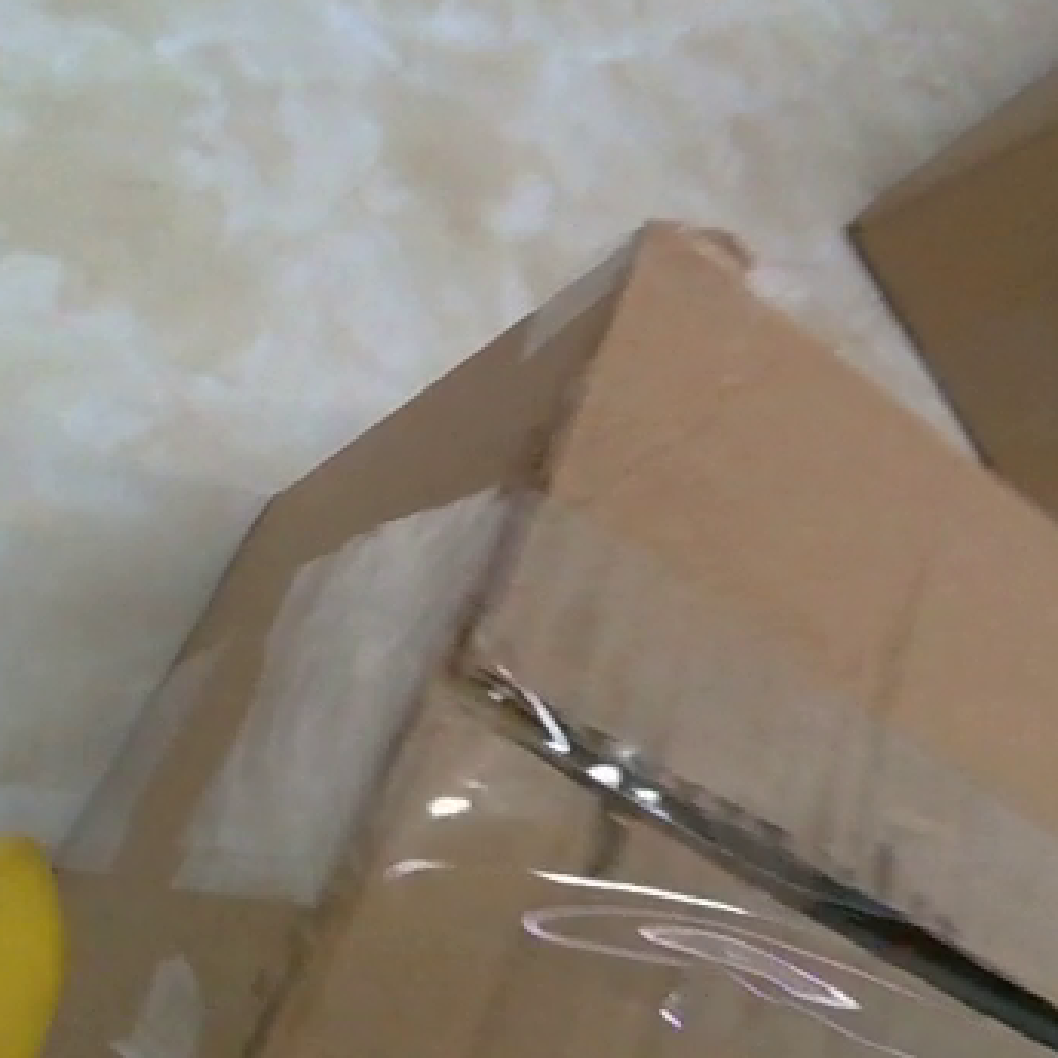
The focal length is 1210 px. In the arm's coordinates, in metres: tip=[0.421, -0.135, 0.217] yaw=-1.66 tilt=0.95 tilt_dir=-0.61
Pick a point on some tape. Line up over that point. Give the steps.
Tape: at (642, 936)
Going straight down, the gripper lands at: (460, 899)
Gap right in the image ≈ 0.022 m
Gap up in the image ≈ -0.004 m
Image right, in the arm's axes = (cos(yaw), sin(yaw)) = (cos(-1.66), sin(-1.66)) = (-0.089, -0.996)
Image up, in the arm's axes = (-sin(yaw), cos(yaw)) = (0.996, -0.089)
Move = gap right · image right + gap up · image up = 0.022 · (-0.089, -0.996) + (-0.004) · (0.996, -0.089) = (-0.006, -0.022) m
New position = tip + move = (0.421, -0.135) + (-0.006, -0.022) = (0.415, -0.157) m
Distance to move = √((-0.006)² + (-0.022)²) = 0.023 m
Already lined up (within 0.02 m)? 0.023 ≥ 0.02, so no
